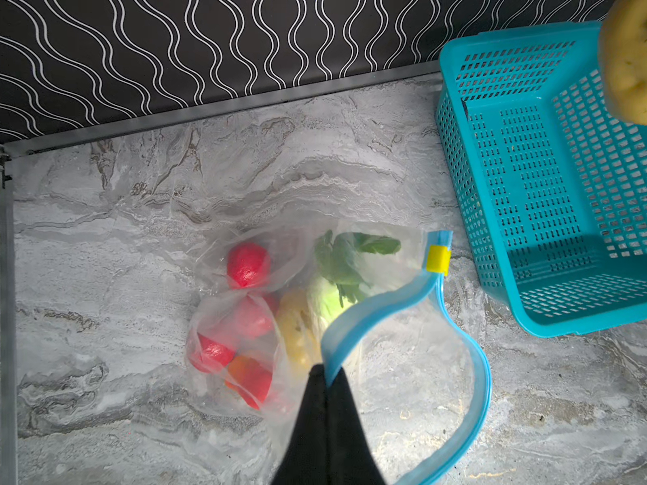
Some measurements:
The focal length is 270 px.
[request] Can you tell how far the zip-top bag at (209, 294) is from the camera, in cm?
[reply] roughly 38.3 cm
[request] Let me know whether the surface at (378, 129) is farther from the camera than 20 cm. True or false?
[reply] true
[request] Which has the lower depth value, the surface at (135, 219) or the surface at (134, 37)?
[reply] the surface at (134, 37)
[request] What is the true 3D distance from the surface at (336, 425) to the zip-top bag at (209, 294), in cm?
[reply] roughly 35.2 cm
